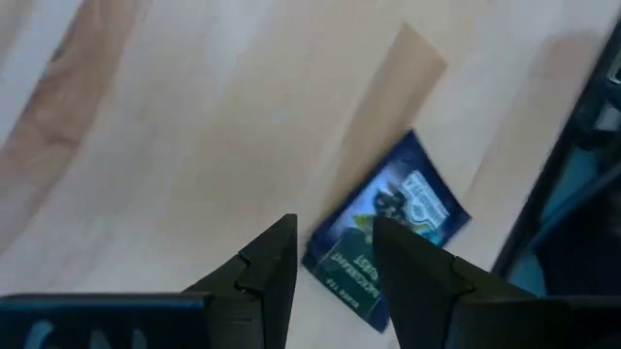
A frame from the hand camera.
In terms of distance from the camera, does the spot at pixel (174, 245) exceed the spot at pixel (503, 218)?
No
At what distance from the camera does the spot at pixel (228, 202) appear?
4.5 inches
How far away from the viewer does the spot at pixel (322, 201) sit?
5.2 inches
Could you work out the distance between the spot at pixel (286, 74) and the spot at pixel (503, 218)?
6.1 inches
camera to the spot at pixel (352, 35) distance pls
4.8 inches
What is the direct line distance between the spot at pixel (365, 129) and the spot at pixel (174, 245)?
3.4 inches
